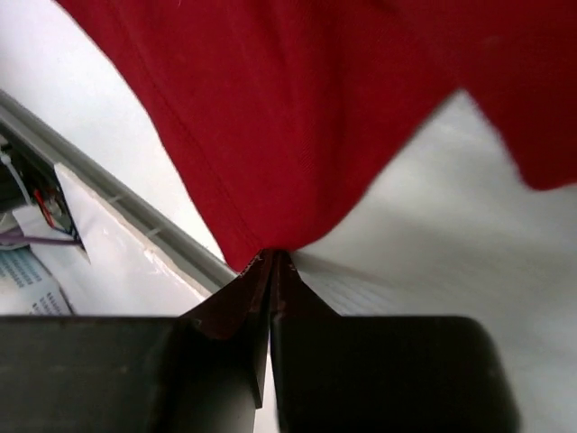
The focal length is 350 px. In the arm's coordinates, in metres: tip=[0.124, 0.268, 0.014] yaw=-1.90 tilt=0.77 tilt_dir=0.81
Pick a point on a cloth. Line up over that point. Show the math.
Cloth: pixel (288, 126)
Spot straight below the gripper: (280, 256)
Offset right in the picture ≈ 0.007 m
Offset up in the picture ≈ 0.060 m
Picture right, in the arm's axes = (cos(yaw), sin(yaw)) = (cos(-1.90), sin(-1.90)) = (-0.323, -0.946)
Picture up, in the arm's axes = (-sin(yaw), cos(yaw)) = (0.946, -0.323)
Move = offset right · picture right + offset up · picture up = 0.007 · (-0.323, -0.946) + 0.060 · (0.946, -0.323) = (0.054, -0.026) m
Goal = tip + move = (0.124, 0.268) + (0.054, -0.026) = (0.178, 0.242) m
Length of the move = √(0.054² + (-0.026)²) = 0.060 m
Lined up before the move (within 0.02 m)? 0.060 ≥ 0.02, so no
